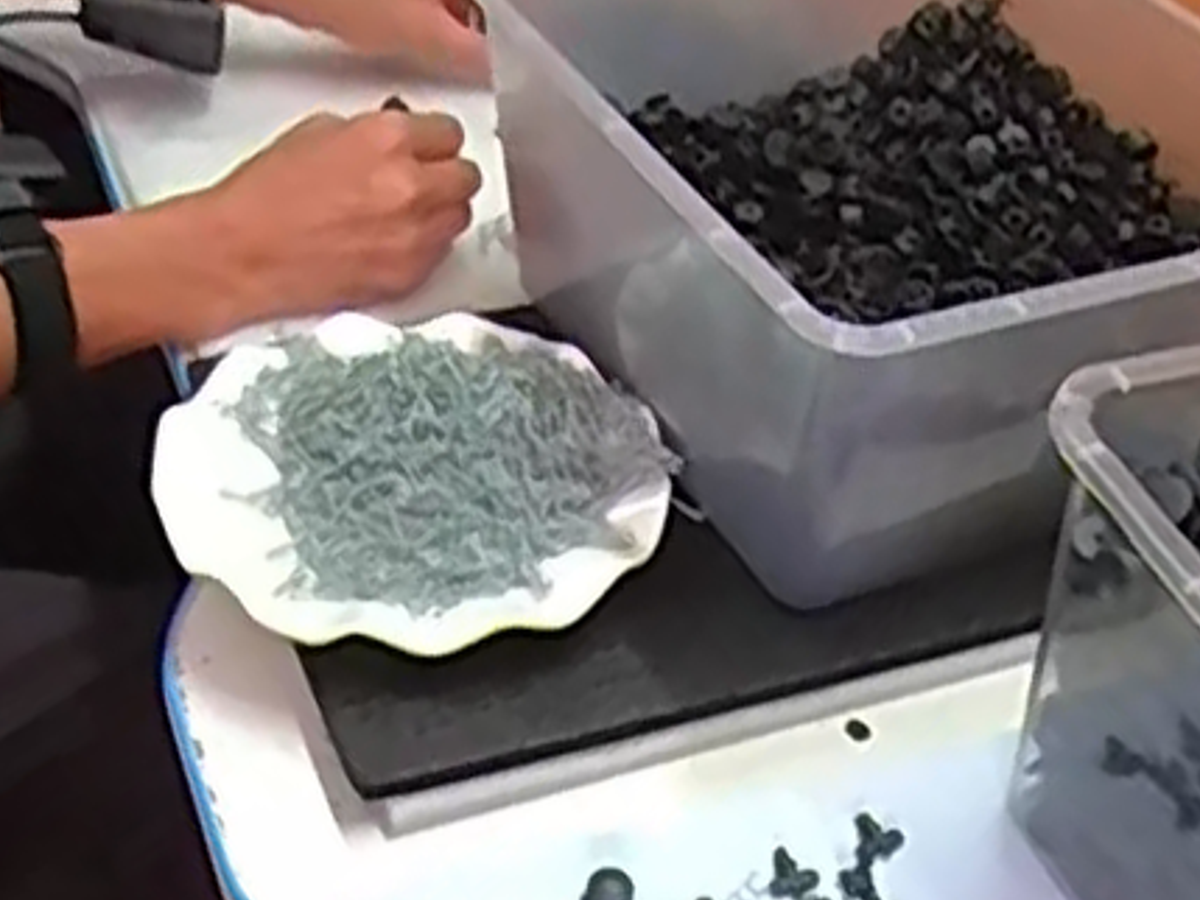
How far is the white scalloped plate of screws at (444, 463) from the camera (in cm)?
64.2
